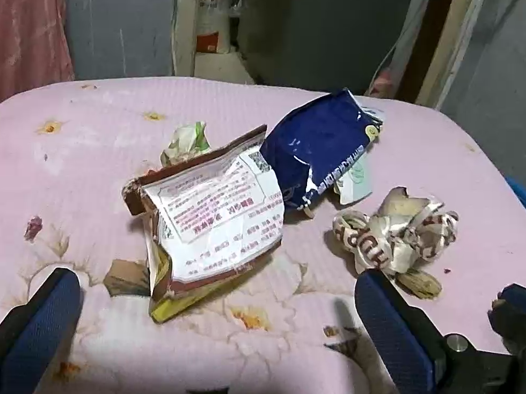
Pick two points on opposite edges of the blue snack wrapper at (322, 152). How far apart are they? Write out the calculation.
Real size ≈ 4.5 cm
Edge pixels: (286, 116), (343, 173)
Size in the image = √((343 - 286)² + (173 - 116)²) = 81 px
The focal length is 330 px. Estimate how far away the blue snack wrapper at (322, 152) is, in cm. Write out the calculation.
Depth = focal length × real size / size in the image = 330 × 4.5 / 81 = 18.3 cm
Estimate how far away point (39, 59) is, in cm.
38.4
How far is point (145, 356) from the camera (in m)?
0.103
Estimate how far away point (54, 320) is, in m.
0.088
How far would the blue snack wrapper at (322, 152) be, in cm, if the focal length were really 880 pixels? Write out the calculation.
Depth = focal length × real size / size in the image = 880 × 4.5 / 81 = 48.9 cm
